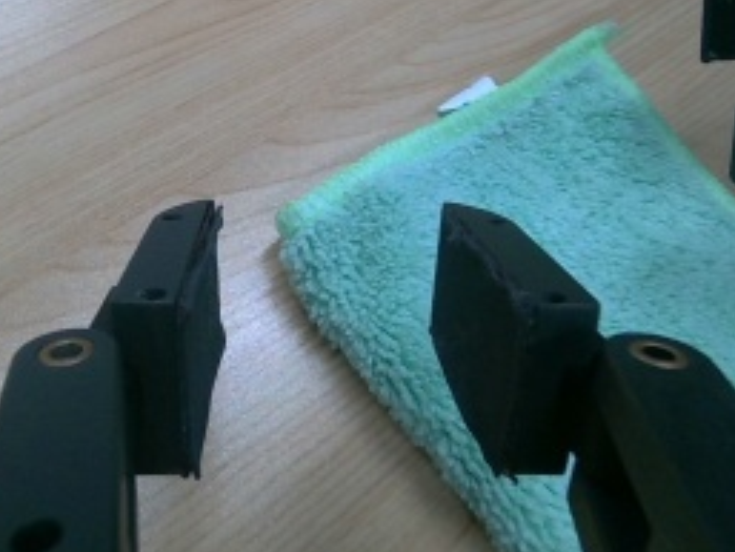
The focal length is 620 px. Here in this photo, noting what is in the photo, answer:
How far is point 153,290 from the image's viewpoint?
74 mm

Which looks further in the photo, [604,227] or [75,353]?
[604,227]

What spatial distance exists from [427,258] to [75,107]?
0.101 m

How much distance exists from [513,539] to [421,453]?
25 mm

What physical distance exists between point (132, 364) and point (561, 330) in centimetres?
5.1

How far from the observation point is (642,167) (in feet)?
0.612

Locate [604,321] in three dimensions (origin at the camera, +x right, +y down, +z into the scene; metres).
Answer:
(0.058, 0.011, 0.162)

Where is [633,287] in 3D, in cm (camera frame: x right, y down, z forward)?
(6.8, 0.3, 17.1)

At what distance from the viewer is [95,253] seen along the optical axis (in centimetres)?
14.2

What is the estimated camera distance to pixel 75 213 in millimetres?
144

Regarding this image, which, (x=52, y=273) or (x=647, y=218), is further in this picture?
(x=647, y=218)

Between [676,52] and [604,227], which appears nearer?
[604,227]

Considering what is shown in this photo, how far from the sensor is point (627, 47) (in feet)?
0.736

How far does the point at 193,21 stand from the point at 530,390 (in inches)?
6.07

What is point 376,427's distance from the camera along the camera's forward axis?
0.469 feet

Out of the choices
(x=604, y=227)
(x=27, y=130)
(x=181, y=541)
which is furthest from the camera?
(x=604, y=227)

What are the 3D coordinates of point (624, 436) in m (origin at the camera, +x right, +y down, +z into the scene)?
(0.026, 0.016, 0.068)

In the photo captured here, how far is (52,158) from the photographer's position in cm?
14.9

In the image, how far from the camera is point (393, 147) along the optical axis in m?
0.160

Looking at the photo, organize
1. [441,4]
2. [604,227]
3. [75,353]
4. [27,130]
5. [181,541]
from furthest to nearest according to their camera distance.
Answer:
[441,4], [604,227], [27,130], [181,541], [75,353]

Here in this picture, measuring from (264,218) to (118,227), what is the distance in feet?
0.120

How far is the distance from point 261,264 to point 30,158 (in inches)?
2.56

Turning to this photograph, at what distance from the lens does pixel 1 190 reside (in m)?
0.141
